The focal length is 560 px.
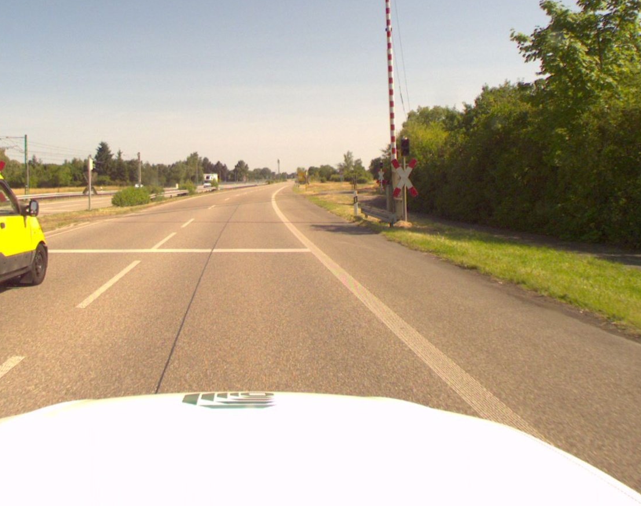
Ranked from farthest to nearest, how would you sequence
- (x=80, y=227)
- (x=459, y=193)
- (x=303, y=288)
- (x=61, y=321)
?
(x=459, y=193)
(x=80, y=227)
(x=303, y=288)
(x=61, y=321)

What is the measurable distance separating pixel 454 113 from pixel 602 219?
61002 mm

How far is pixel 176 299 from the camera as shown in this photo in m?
7.33

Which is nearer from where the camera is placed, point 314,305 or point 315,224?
point 314,305

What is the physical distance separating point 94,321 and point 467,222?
64.1ft

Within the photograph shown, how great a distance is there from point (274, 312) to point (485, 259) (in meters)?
5.41

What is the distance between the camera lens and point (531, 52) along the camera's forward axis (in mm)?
17286

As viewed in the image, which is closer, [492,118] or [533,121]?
[533,121]

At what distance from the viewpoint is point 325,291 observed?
8061 mm

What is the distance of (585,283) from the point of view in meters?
9.65

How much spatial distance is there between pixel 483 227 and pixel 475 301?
48.4ft

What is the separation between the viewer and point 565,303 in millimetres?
7545

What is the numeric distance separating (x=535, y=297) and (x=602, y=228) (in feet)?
34.7

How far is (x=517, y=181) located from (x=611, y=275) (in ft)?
36.6

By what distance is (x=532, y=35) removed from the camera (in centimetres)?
1675

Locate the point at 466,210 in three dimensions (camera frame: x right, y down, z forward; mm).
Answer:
(5599, -1755, 23718)

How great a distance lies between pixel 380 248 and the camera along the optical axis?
1297cm

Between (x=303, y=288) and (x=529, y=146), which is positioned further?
(x=529, y=146)

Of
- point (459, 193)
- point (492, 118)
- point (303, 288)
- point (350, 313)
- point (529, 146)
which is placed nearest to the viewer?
point (350, 313)

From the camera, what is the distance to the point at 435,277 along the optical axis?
9.35m

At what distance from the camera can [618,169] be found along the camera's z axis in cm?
1641

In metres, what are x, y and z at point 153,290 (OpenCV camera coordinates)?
(-2.35, 0.53, 7.64)

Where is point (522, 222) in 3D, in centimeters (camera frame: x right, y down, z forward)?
(633, -108, 1975)
